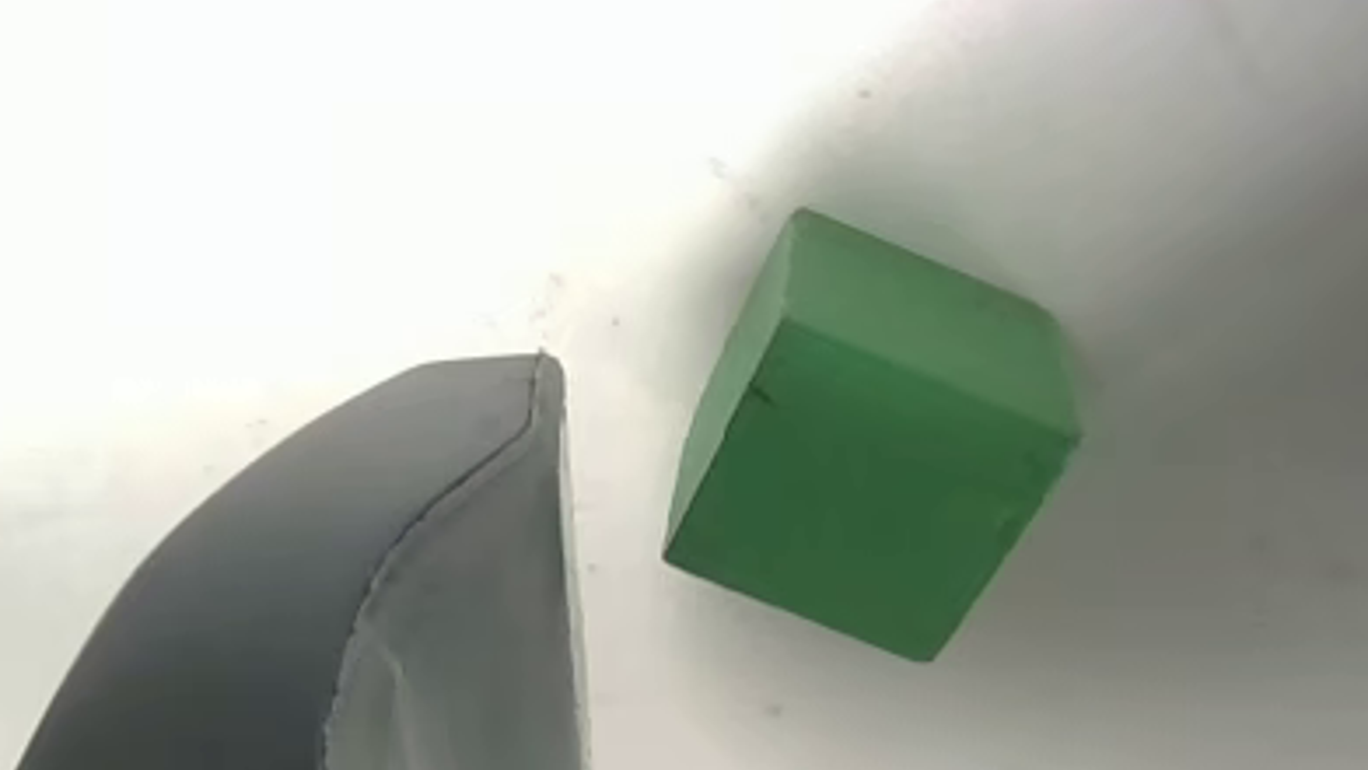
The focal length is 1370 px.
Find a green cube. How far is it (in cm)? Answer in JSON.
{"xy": [869, 435], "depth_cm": 16.8}
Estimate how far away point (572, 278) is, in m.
0.209
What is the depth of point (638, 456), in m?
0.223
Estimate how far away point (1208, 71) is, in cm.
17.7
